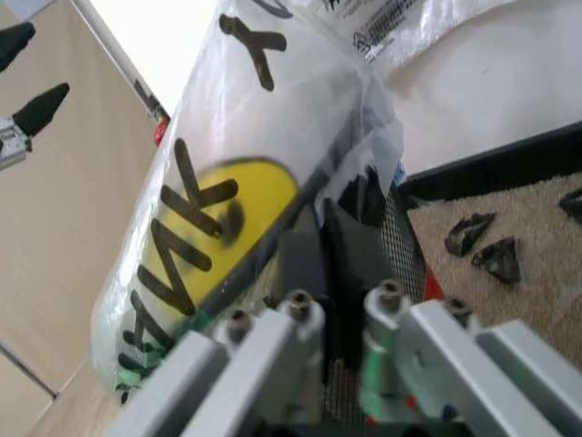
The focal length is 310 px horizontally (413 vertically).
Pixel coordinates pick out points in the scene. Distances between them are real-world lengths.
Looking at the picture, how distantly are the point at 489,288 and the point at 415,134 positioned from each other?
0.20 metres

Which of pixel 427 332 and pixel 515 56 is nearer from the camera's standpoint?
pixel 427 332

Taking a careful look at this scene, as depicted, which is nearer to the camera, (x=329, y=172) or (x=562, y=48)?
(x=329, y=172)

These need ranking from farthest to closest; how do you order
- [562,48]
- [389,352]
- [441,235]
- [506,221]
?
1. [441,235]
2. [506,221]
3. [562,48]
4. [389,352]

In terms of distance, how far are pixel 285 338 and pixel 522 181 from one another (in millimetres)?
463

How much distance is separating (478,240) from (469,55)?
0.589ft

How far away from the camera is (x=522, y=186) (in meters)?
0.41

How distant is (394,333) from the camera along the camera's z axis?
0.265ft

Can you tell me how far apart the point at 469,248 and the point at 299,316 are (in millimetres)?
409

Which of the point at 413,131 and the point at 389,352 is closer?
the point at 389,352

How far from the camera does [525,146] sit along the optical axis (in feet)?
1.26

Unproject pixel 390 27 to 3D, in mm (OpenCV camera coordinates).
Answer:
(129, -184, 391)

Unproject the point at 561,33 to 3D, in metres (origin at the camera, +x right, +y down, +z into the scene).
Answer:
(0.278, -0.142, 0.311)

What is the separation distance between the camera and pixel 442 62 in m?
0.39

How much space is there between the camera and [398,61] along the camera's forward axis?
1.337 feet

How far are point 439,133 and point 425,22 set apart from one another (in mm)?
129

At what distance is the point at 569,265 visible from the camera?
12.38 inches

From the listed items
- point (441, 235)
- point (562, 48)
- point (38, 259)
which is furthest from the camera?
point (38, 259)

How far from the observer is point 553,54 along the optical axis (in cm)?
32.4

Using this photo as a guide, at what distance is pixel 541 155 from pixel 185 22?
0.66 meters

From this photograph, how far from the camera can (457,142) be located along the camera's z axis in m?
0.44

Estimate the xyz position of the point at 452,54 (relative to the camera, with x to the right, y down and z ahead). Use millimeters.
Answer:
(203, -154, 380)

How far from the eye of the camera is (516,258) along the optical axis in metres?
0.35
